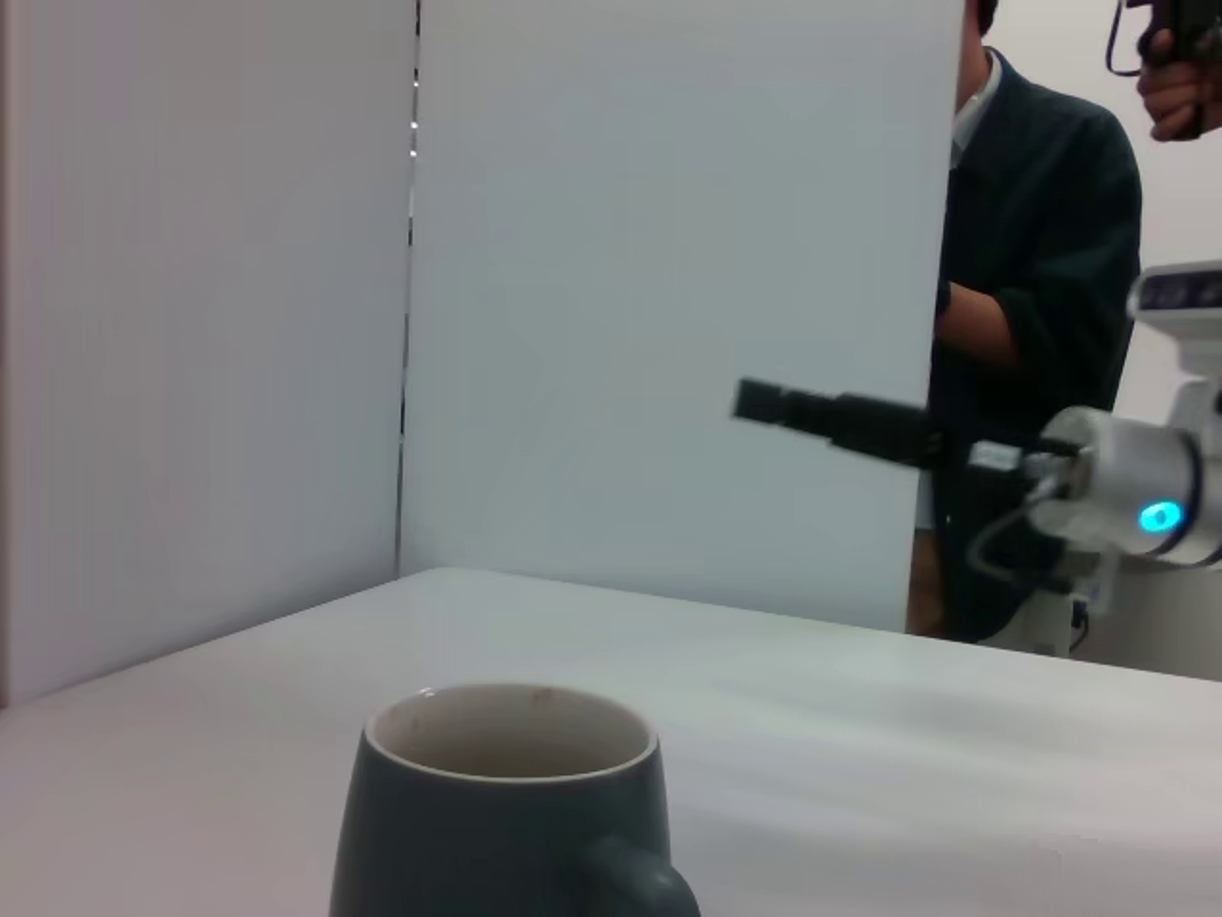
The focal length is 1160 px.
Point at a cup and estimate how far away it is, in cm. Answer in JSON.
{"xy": [506, 801], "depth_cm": 27.2}
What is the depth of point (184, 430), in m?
0.67
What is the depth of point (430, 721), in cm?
33.7
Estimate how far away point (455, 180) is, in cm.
90.9
